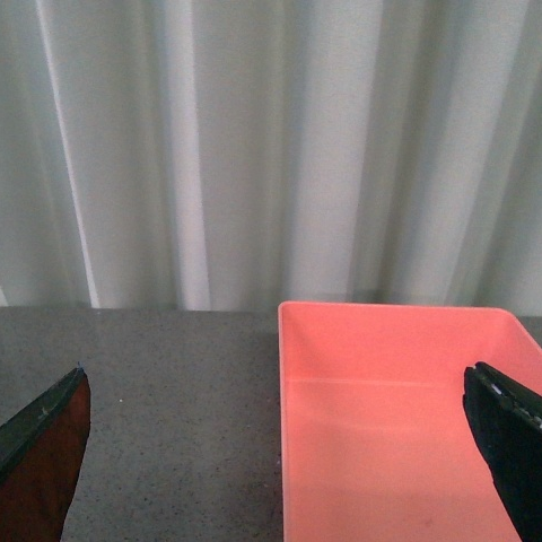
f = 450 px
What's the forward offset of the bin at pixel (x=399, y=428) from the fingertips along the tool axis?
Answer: That'd be 24.3 centimetres.
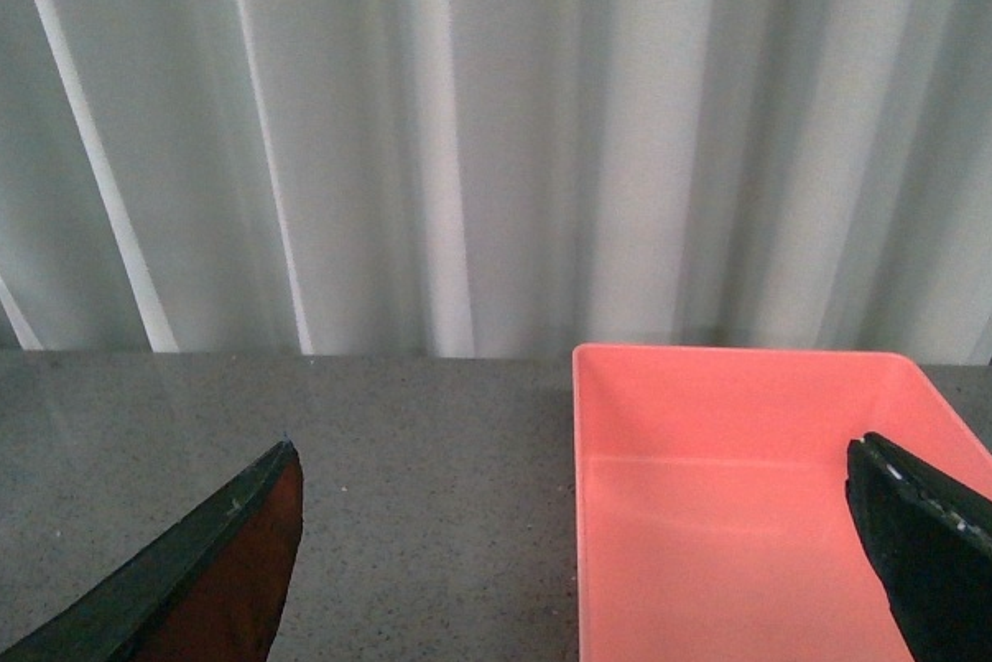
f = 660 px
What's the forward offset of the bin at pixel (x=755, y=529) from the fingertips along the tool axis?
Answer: That'd be 24.3 centimetres.
